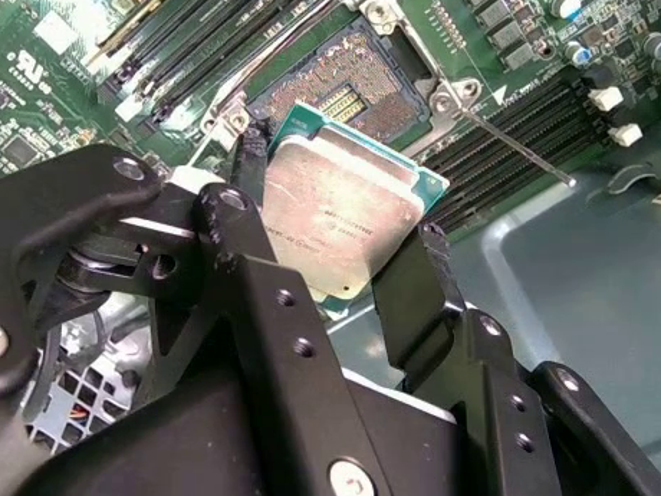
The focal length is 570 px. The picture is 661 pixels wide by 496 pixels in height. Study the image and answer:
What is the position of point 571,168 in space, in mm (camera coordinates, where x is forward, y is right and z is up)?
(261, 108, 36)

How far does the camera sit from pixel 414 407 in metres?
0.093

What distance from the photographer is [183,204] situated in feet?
0.386

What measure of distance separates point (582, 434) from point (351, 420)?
0.052m

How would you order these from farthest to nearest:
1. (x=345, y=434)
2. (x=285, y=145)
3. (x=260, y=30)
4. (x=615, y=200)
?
(x=615, y=200)
(x=260, y=30)
(x=285, y=145)
(x=345, y=434)

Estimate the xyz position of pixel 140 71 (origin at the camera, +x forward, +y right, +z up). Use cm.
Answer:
(22.2, -7.6, 7.1)

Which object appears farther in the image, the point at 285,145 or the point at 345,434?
the point at 285,145

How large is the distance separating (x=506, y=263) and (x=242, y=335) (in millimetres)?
198

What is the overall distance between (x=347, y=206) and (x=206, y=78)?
4.43 inches

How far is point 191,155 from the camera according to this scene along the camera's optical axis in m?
0.246

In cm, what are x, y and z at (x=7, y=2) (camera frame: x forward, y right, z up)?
(20.6, -12.3, 9.4)

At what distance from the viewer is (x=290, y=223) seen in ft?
0.488

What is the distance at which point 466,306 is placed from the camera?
5.04 inches

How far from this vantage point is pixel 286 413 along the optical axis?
0.069 metres

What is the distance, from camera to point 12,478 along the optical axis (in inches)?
2.31

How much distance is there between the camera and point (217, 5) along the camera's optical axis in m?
0.211

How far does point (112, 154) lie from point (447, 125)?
0.560 ft

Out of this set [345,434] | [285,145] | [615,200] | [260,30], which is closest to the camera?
[345,434]

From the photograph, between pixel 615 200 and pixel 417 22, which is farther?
pixel 615 200

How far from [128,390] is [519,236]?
0.785 ft

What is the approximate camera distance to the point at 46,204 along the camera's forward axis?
0.278 feet

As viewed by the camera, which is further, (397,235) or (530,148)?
(530,148)

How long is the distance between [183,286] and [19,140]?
0.565 feet
